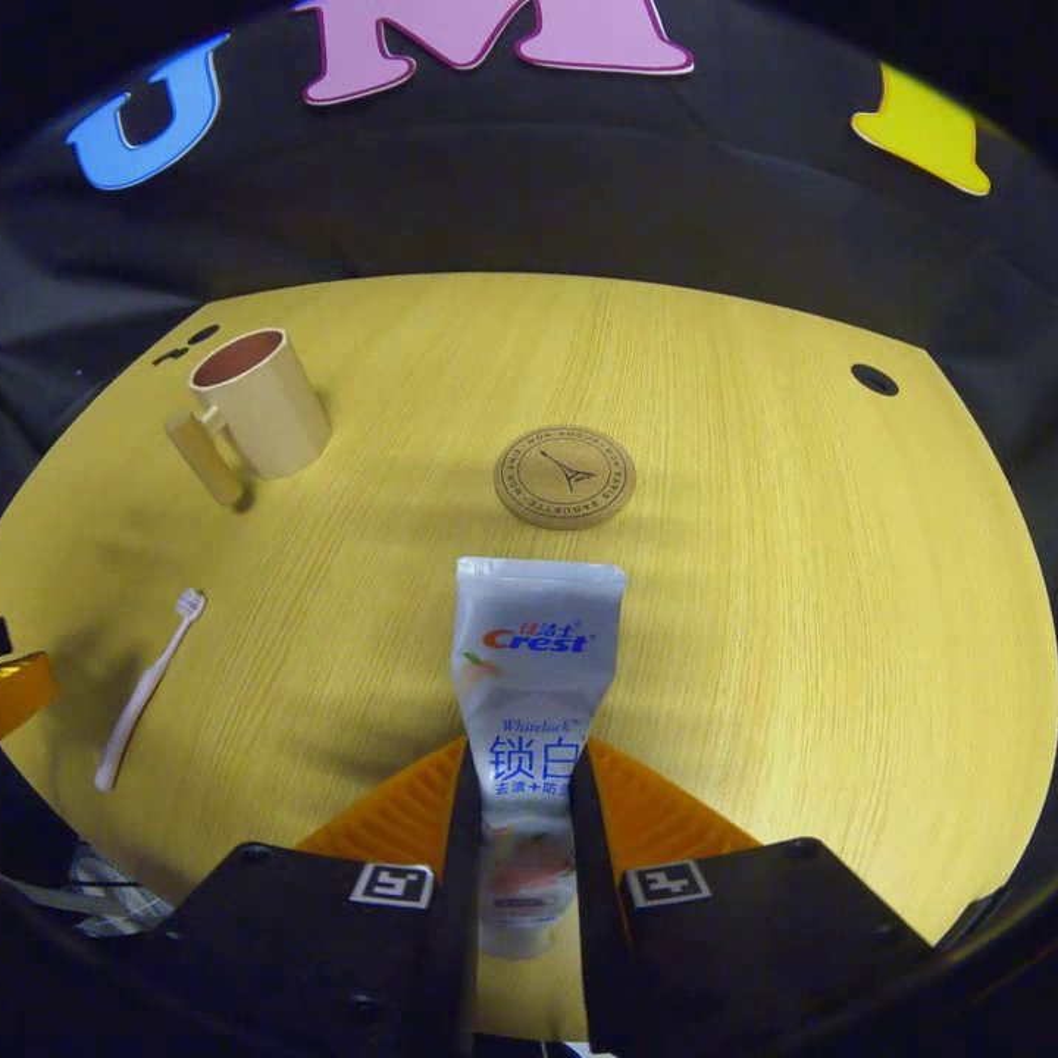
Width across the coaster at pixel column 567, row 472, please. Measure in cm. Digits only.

9

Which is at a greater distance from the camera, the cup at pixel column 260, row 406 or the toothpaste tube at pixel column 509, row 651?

cup

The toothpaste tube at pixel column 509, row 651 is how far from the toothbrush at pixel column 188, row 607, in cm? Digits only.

24

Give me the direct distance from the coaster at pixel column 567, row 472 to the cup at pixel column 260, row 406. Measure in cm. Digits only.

21

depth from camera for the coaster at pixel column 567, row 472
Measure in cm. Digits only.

31

